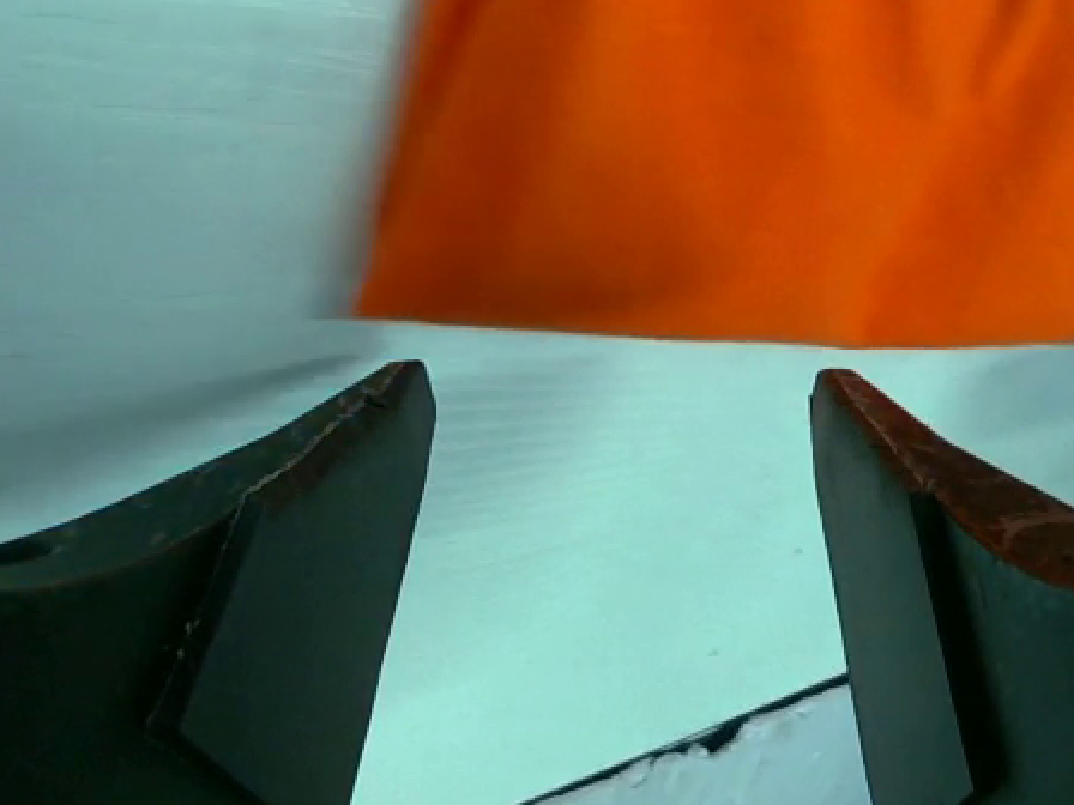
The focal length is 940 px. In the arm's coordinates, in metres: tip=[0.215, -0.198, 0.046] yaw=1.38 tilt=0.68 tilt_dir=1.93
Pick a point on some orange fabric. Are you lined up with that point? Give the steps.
Orange fabric: at (852, 20)
Going straight down, the gripper lands at: (536, 311)
Error right in the picture: about 0.061 m
Error up in the picture: about 0.045 m
Picture right, in the arm's axes = (cos(yaw), sin(yaw)) = (cos(1.38), sin(1.38)) = (0.190, 0.982)
Picture up, in the arm's axes = (-sin(yaw), cos(yaw)) = (-0.982, 0.190)
Move = error right * picture right + error up * picture up = 0.061 * (0.190, 0.982) + 0.045 * (-0.982, 0.190) = (-0.033, 0.068) m
Target = tip + move = (0.215, -0.198) + (-0.033, 0.068) = (0.182, -0.130) m
Distance to move = sqrt((-0.033)^2 + 0.068^2) = 0.076 m
Lined up (within 0.02 m)? 0.076 >= 0.02, so no
